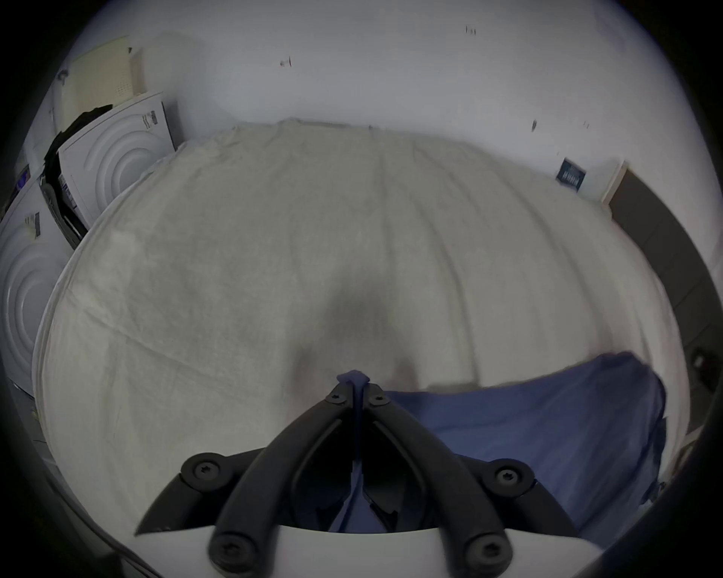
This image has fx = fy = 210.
How far apart are the spot at pixel x=390, y=253 and the spot at pixel x=342, y=199 in real space, point to point?
[A] 21cm [B] 11cm [C] 38cm [D] 6cm
Answer: [B]
What's the depth of the spot at pixel x=524, y=331 in this frame?
[A] 11cm [B] 17cm [C] 7cm
Answer: [B]
The spot at pixel x=342, y=199 nearer to the lens than the spot at pixel x=201, y=295?
[A] No [B] Yes
Answer: [A]
How far apart, point to point, are the spot at pixel x=268, y=282 and the spot at pixel x=524, y=331?
[A] 25cm [B] 12cm
Answer: [A]
Estimate the real-world distance between the spot at pixel x=472, y=411 and the spot at pixel x=361, y=201.
[A] 71cm [B] 42cm [C] 26cm [D] 15cm
Answer: [C]
